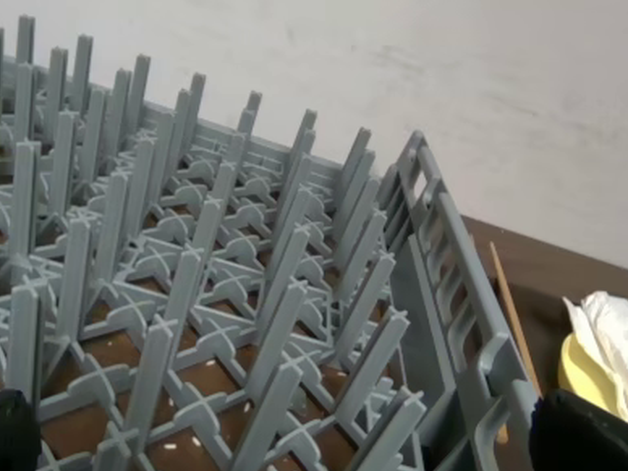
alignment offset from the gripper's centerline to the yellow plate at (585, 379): right 238 millimetres, down 207 millimetres
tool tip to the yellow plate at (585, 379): 398 millimetres
